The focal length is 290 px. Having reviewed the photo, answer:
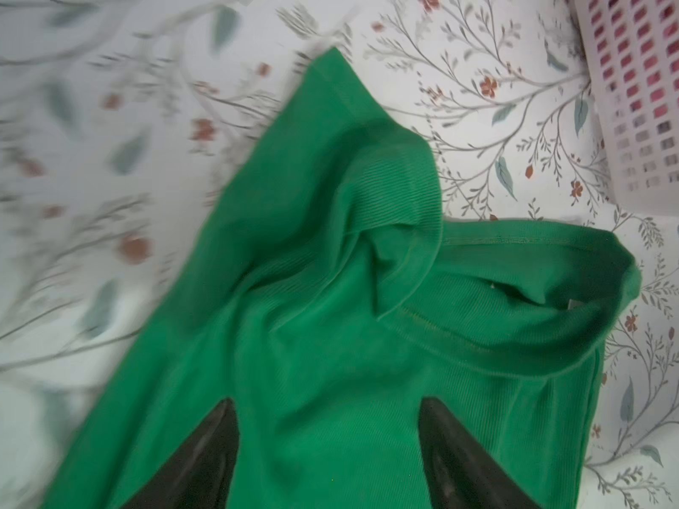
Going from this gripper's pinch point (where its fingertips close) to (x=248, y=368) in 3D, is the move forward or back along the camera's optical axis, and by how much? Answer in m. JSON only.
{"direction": "forward", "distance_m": 0.061}

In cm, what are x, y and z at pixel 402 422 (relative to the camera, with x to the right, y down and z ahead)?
(3.8, 9.6, 17.6)

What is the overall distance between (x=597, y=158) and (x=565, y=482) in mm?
234

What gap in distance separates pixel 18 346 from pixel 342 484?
0.186 m

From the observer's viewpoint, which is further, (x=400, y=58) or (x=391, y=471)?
(x=400, y=58)

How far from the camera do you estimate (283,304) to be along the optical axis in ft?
0.514

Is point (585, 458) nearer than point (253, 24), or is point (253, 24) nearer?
point (253, 24)

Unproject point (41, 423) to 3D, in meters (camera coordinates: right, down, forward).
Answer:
(-0.150, 0.080, 0.139)

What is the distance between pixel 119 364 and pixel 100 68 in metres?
0.152

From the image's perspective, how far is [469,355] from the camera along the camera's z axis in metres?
0.190

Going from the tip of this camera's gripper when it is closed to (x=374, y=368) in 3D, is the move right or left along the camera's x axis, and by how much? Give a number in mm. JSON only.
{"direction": "right", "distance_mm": 24}

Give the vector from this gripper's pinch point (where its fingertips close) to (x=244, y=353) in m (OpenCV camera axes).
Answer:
(-0.048, 0.000, 0.059)

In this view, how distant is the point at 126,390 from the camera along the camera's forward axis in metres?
0.146

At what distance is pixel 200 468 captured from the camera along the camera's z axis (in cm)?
6.7

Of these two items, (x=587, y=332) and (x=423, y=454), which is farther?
(x=587, y=332)

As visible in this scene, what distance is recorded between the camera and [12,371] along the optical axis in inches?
5.40

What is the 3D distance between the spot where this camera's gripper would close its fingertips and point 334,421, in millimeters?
81

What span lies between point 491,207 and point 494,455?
159 millimetres

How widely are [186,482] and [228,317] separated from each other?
99 millimetres

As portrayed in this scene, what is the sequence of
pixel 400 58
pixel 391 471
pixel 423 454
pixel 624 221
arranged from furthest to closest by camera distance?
pixel 624 221
pixel 400 58
pixel 391 471
pixel 423 454

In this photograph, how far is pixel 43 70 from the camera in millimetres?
147

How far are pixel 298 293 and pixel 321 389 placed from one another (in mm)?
57

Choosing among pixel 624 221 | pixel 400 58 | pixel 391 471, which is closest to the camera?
pixel 391 471

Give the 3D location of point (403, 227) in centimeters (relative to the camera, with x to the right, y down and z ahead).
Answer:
(3.5, -1.4, 15.8)

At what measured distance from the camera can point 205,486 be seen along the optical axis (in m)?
0.071

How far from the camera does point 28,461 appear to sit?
137 mm

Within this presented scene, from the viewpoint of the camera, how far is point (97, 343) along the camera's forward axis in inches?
5.78
